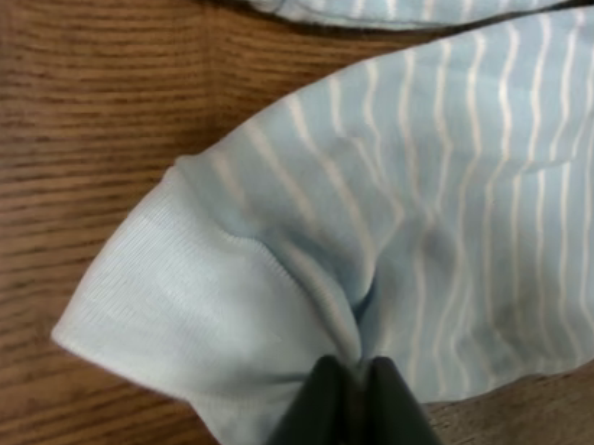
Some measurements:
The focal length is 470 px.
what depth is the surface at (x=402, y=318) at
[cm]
11.4 cm
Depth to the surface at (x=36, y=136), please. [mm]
92 mm
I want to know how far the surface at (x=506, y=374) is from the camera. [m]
0.129 m
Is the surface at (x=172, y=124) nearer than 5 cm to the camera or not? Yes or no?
no
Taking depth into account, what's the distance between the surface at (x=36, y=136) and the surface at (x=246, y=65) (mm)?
42 mm
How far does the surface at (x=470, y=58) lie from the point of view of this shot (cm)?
11.1 cm
